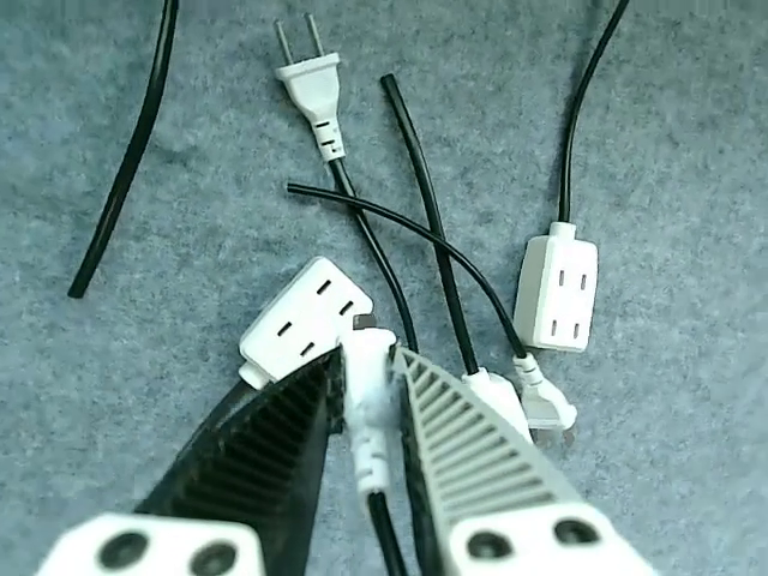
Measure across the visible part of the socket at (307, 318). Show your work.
Real span ≈ 5.7 cm
Edges: (246, 380), (348, 278)
Span in pixels = √((348 − 246)² + (380 − 278)²) = 144 px
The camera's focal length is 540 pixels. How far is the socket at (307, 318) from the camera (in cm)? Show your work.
Distance from the camera = focal length × real span ÷ span in pixels = 540 × 5.7 ÷ 144 = 21.4 cm
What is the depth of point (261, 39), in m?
0.210
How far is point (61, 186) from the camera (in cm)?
19.7
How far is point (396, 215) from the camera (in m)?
0.224
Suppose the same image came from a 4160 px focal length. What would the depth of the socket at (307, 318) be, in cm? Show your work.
Distance from the camera = focal length × real span ÷ span in pixels = 4160 × 5.7 ÷ 144 = 164.7 cm
